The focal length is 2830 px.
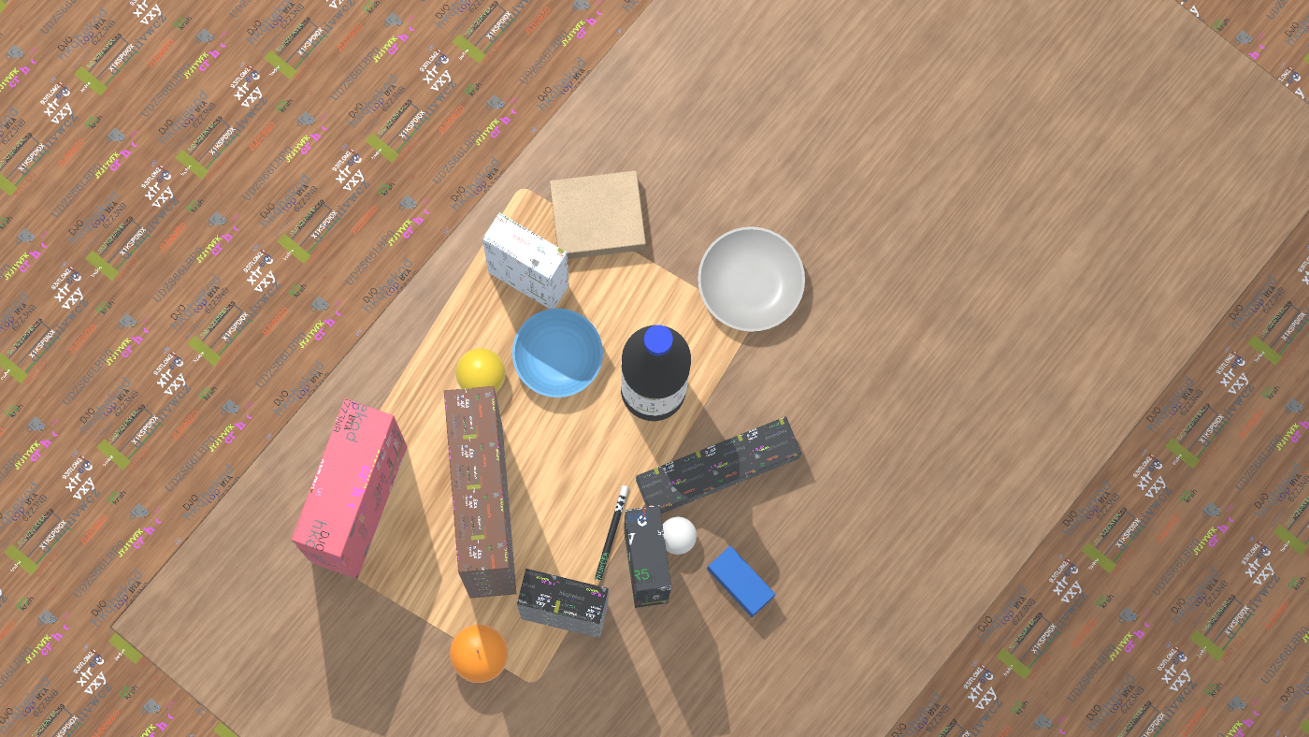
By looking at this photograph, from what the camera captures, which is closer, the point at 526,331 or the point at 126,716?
the point at 526,331

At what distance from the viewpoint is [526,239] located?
10.250 feet

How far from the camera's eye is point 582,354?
3275 millimetres

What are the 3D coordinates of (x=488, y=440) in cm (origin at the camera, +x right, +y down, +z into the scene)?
(-17.5, 7.7, 299.1)

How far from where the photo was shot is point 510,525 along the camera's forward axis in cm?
319.7

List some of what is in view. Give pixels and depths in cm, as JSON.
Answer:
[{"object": "bowl", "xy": [751, 279], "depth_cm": 329.5}, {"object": "ball", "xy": [679, 535], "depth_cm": 320.1}]

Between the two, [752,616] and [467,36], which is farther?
[467,36]

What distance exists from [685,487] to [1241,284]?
27.46 inches

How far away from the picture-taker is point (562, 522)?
3.243m

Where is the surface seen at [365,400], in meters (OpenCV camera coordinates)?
(-0.334, 0.037, 3.266)

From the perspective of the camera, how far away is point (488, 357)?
3224mm

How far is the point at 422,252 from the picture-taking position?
404.7cm

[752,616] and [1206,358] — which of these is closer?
[752,616]

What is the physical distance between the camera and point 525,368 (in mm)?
3262

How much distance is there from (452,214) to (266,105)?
31.3cm

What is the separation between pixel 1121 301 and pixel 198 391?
1385 millimetres

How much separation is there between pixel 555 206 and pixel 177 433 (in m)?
0.950

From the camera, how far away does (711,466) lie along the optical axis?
10.552 ft
